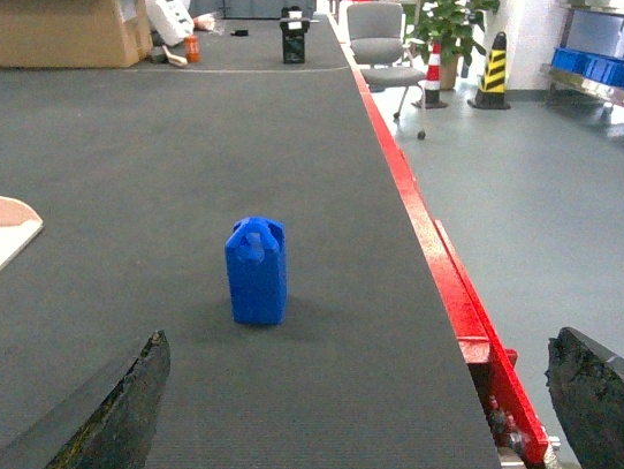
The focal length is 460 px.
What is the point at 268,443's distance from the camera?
1.038 ft

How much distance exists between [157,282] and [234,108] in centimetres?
68.1

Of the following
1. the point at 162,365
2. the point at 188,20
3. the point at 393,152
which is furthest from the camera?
the point at 188,20

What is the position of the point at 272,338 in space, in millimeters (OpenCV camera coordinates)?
(-35, 91, 403)

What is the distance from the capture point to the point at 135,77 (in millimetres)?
1351

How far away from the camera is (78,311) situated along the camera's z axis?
0.44m

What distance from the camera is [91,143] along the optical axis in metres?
0.87

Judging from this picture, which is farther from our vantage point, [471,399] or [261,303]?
[261,303]

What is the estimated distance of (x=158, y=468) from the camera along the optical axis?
0.30m

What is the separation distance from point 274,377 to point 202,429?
0.221 ft

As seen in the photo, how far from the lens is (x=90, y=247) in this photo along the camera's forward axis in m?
0.54

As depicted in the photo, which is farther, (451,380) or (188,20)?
(188,20)

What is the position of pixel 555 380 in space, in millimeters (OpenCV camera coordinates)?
(50, 30, 94)

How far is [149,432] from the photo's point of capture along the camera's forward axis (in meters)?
0.09

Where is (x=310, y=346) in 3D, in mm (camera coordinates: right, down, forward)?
(-2, 96, 395)

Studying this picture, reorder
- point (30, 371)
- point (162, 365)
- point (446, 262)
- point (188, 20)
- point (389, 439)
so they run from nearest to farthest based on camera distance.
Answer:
point (162, 365)
point (389, 439)
point (30, 371)
point (446, 262)
point (188, 20)

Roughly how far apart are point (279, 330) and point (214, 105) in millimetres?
803

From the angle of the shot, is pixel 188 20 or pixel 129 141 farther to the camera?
pixel 188 20

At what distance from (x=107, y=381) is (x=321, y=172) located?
677mm

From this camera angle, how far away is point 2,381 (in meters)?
0.36

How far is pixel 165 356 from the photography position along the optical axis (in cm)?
9.5

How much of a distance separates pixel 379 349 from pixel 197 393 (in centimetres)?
15.2

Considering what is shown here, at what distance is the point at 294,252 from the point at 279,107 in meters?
0.62
